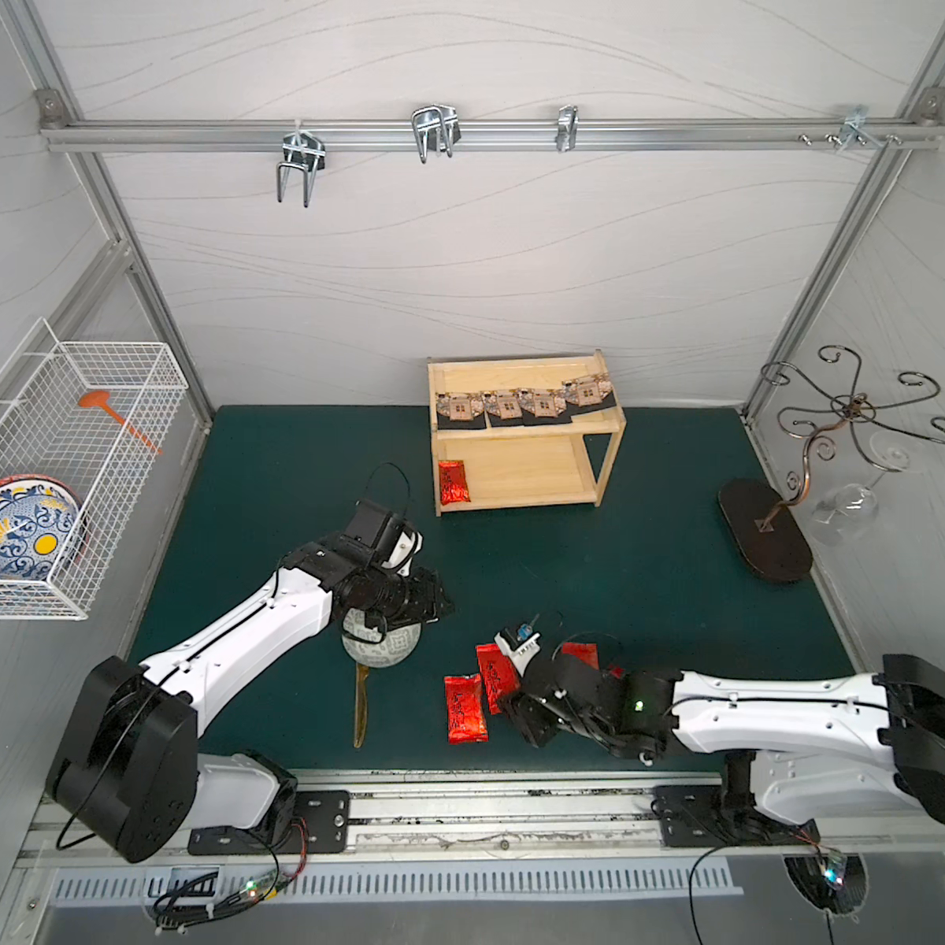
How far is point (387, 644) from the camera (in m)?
0.898
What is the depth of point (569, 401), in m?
0.962
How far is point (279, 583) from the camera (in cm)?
56.1
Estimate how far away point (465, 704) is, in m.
0.823
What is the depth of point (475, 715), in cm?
81.9
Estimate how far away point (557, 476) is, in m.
1.095
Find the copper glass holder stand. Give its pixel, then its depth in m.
(768, 528), 1.026 m
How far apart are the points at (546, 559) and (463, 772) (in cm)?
37.2
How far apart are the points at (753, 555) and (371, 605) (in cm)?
67.6
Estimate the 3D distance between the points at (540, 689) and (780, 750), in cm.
22.5
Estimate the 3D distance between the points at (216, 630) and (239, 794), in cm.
21.1
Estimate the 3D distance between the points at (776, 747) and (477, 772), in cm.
43.7
